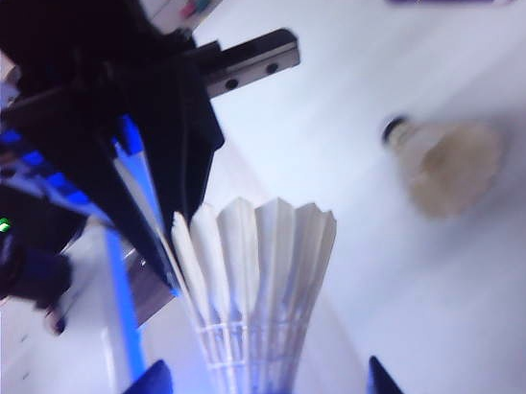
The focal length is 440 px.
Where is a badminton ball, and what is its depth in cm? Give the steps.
Pixel: (448, 161)
Edge pixels: (399, 166), (497, 172)
Size in pixels = √((497 − 399)² + (172 − 166)²) = 98 px
Physical size ≈ 6.5 cm
Distance = focal length × physical size / size in pixels = 440 × 6.5 / 98 = 29.2 cm
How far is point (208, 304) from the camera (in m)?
0.129
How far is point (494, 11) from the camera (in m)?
0.326
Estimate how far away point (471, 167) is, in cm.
28.5
